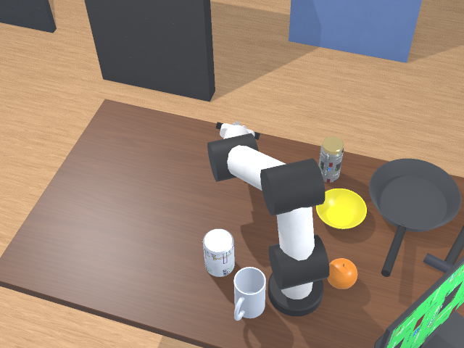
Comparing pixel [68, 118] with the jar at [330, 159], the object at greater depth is pixel [68, 118].
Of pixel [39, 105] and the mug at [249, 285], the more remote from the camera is pixel [39, 105].
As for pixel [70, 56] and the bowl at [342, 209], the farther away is pixel [70, 56].
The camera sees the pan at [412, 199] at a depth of 1.69 m.
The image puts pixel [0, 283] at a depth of 1.57 m.
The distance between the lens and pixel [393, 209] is 1.67 m.
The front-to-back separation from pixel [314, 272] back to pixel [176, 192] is 0.36 m.
